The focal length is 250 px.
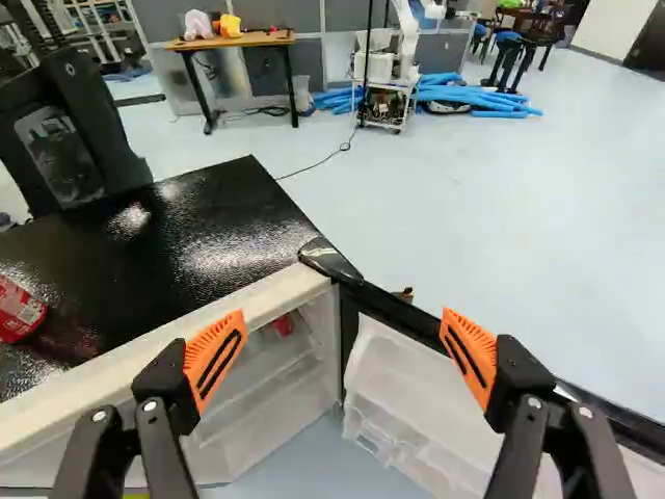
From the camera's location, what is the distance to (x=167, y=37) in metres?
2.292

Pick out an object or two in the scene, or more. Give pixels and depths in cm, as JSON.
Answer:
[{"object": "wooden table", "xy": [234, 40], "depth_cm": 205.8}]

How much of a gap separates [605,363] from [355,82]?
265.3cm

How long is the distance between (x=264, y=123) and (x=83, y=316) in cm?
292.9

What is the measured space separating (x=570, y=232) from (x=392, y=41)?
2283mm

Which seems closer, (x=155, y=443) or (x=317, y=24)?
(x=155, y=443)

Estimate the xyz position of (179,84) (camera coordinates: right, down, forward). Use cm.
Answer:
(-177.5, -191.3, 267.5)

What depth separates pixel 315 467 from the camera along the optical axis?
0.831m

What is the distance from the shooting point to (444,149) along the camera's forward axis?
2.289 metres

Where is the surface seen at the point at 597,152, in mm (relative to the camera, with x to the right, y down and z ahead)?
(2398, -1007, 2252)

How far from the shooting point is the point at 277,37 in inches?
83.14

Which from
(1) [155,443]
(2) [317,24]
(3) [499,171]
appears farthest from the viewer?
(2) [317,24]

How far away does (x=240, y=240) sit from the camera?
39.1 cm

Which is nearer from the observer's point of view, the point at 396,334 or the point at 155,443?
the point at 155,443

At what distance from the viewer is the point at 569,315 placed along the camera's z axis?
1193 mm

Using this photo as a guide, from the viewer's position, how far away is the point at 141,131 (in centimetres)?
263.3

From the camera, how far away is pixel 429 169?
207.7cm

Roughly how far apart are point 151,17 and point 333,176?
7.388 feet
